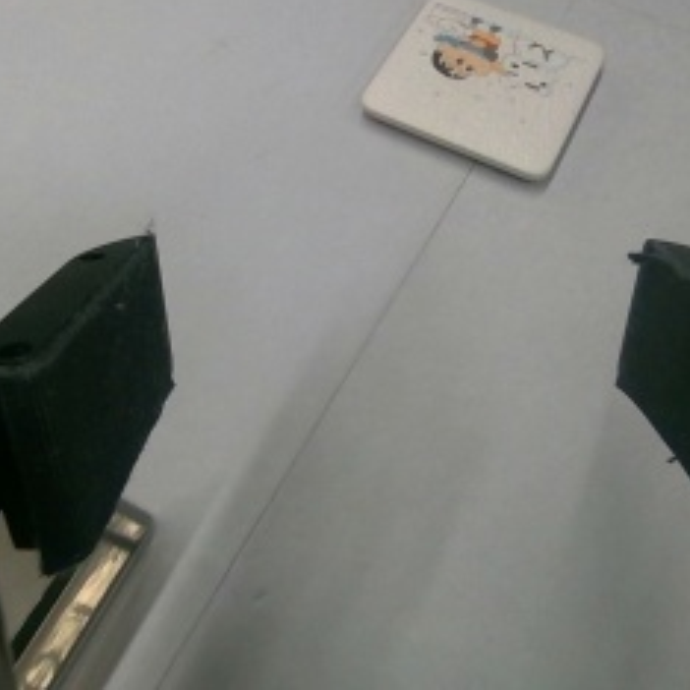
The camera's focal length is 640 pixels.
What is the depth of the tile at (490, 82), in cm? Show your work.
Real size ≈ 5.7 cm
Edge pixels: (396, 44), (576, 118)
Apparent size = √((576 − 396)² + (118 − 44)²) = 195 px
Depth = focal length × real size / apparent size = 640 × 5.7 / 195 = 18.7 cm
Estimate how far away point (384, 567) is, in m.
0.135
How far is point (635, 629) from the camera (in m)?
0.130
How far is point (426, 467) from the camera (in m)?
0.143
